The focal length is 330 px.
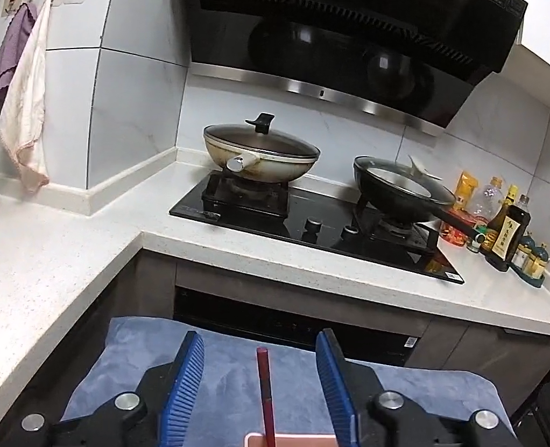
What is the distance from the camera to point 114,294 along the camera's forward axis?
576mm

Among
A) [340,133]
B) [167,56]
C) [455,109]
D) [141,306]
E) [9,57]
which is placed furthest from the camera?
[340,133]

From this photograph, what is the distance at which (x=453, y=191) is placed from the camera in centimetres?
116.3

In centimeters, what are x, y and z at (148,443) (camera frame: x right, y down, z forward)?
(-2.9, 5.0, 6.0)

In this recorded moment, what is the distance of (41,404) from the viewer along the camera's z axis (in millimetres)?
326

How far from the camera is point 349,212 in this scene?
104.2 cm

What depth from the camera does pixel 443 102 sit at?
929 mm

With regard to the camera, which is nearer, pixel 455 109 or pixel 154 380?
pixel 154 380

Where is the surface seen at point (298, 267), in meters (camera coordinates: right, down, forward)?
(0.047, 0.086, 0.648)

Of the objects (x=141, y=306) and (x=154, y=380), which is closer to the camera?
(x=154, y=380)

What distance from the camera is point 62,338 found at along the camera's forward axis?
0.371m

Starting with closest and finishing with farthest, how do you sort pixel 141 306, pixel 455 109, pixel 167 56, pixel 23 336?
1. pixel 23 336
2. pixel 141 306
3. pixel 167 56
4. pixel 455 109

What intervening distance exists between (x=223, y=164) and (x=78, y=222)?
1.265 feet

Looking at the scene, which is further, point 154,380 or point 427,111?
point 427,111

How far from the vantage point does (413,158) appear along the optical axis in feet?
2.864

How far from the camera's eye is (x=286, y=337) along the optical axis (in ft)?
2.391

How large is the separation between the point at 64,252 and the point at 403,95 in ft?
3.336

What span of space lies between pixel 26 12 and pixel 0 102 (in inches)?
8.38

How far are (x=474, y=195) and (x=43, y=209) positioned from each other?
1417 millimetres

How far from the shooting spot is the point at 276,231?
0.767 metres

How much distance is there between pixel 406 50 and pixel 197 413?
3.311ft

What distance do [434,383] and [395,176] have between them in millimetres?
622

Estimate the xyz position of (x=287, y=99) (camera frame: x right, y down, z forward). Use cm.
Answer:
(4.6, -42.7, 108.8)
